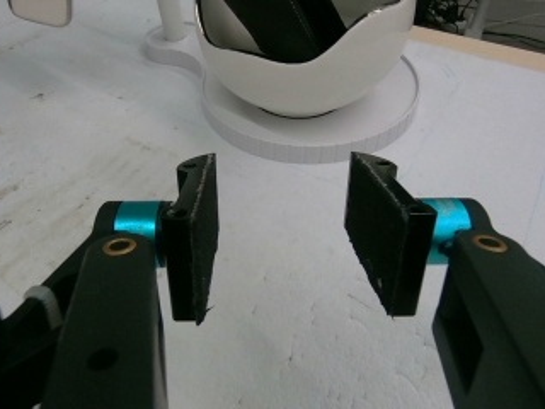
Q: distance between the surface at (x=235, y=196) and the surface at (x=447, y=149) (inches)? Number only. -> 5.7
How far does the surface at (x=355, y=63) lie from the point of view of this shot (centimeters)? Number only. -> 20.2
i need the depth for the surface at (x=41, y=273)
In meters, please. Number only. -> 0.195
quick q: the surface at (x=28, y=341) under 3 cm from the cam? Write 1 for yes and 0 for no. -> 0
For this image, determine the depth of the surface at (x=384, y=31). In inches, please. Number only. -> 7.7
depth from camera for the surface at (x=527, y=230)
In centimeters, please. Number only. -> 20.7
